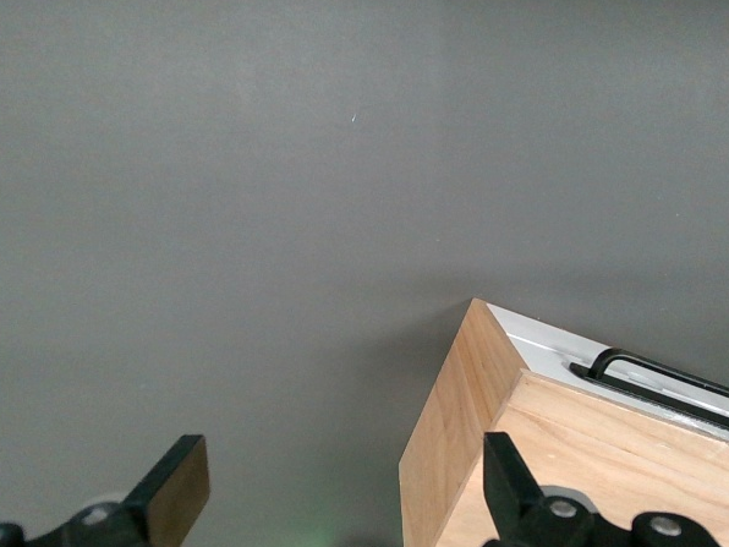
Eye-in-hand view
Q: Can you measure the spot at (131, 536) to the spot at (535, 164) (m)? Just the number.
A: 0.537
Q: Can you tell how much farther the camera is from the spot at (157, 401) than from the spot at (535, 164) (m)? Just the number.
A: 0.091
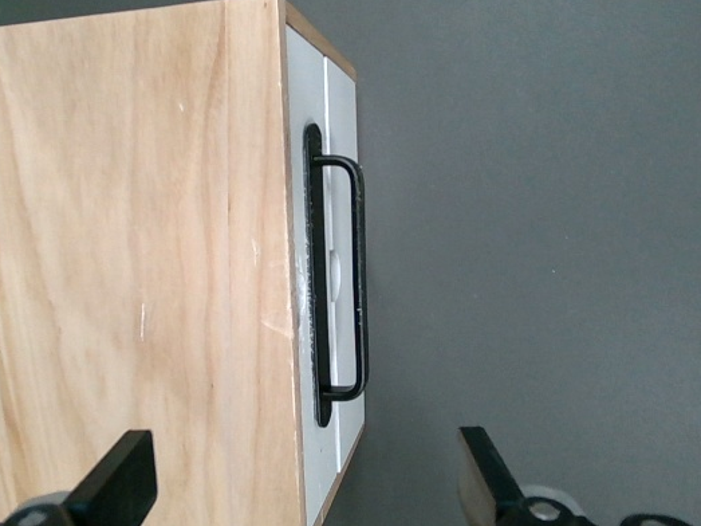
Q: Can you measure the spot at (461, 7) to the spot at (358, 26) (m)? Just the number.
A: 0.093
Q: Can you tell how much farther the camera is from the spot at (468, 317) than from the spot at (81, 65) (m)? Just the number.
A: 0.185
